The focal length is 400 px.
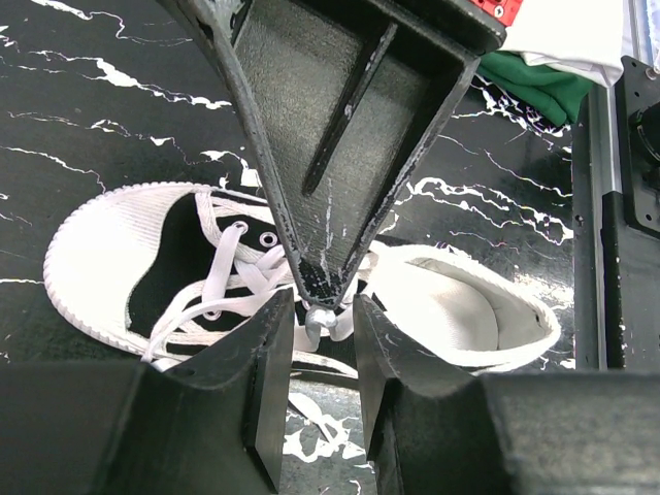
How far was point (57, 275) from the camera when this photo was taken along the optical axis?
0.584 feet

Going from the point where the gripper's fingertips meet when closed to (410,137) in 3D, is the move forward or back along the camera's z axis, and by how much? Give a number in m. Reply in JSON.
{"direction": "back", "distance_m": 0.040}

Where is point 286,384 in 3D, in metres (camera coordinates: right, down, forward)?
(-0.013, 0.039, 0.118)

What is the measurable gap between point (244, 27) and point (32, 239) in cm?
18.7

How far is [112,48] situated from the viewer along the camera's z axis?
0.259m

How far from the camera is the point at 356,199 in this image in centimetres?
11.2

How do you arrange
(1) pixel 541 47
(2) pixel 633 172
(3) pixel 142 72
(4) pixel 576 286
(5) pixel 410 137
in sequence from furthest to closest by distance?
(2) pixel 633 172 → (1) pixel 541 47 → (4) pixel 576 286 → (3) pixel 142 72 → (5) pixel 410 137

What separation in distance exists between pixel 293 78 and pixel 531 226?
0.272 metres

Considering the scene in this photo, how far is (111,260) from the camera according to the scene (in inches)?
7.29

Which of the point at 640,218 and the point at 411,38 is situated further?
the point at 640,218

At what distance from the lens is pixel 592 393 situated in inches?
1.34

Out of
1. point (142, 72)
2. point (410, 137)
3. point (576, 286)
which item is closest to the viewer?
point (410, 137)

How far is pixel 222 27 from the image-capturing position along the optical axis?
8.8cm

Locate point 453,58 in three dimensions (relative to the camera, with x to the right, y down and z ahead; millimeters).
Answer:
(30, -47, 97)

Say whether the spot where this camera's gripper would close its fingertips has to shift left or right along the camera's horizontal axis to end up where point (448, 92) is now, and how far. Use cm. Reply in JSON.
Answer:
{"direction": "right", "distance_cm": 3.1}

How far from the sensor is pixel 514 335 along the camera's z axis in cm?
21.0

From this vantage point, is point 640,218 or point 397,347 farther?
point 640,218

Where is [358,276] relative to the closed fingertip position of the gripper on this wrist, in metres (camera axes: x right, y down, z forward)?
(0.013, -0.009, 0.019)

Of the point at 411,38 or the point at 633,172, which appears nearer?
the point at 411,38

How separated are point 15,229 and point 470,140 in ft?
1.023

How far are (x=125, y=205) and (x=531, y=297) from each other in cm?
19.9

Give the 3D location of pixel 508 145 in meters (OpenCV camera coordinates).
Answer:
(0.148, -0.088, 0.335)

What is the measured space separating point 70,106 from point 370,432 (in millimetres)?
260

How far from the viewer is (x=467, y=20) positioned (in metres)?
0.091

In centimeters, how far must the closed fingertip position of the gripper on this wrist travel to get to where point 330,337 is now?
3.1

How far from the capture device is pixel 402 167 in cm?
10.9

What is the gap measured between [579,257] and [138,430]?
35.9 centimetres
